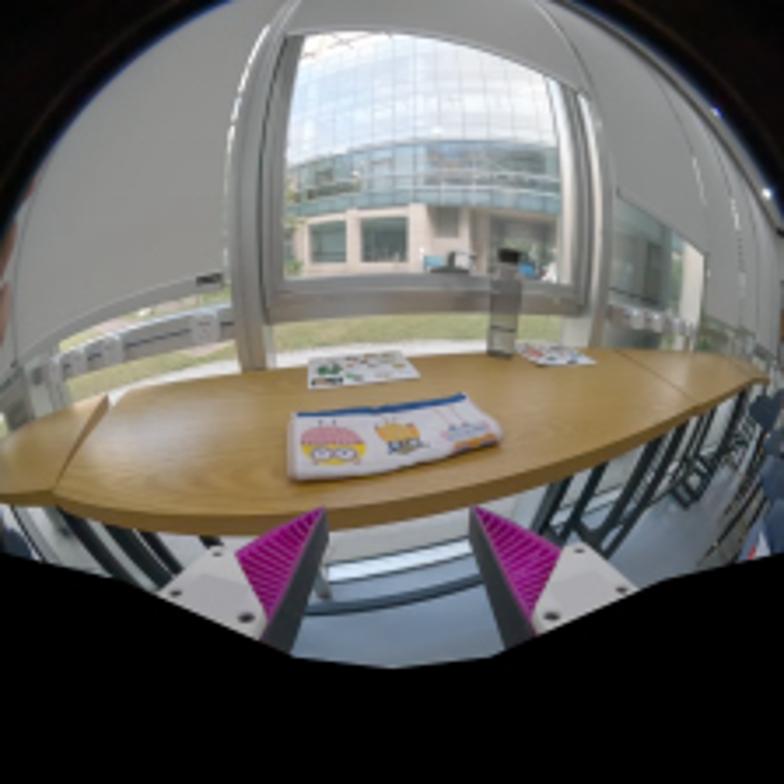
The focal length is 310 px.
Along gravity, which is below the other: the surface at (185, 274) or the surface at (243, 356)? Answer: Of the surface at (185, 274) and the surface at (243, 356), the surface at (243, 356) is lower.
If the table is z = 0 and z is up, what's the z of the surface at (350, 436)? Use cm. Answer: Measured up from the table, the surface at (350, 436) is at 1.9 centimetres.
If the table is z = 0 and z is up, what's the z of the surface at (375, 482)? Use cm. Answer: The surface at (375, 482) is 0.0 centimetres above the table.
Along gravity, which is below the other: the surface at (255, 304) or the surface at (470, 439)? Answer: The one that's lower is the surface at (470, 439).
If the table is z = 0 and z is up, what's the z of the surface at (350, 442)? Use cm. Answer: Relative to the table, the height of the surface at (350, 442) is 1.7 centimetres.
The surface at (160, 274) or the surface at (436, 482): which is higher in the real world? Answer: Of the surface at (160, 274) and the surface at (436, 482), the surface at (160, 274) is higher.
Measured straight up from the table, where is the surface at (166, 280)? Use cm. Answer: Measured up from the table, the surface at (166, 280) is at 23.3 centimetres.
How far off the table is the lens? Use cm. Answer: The camera is 24.5 centimetres above the table.
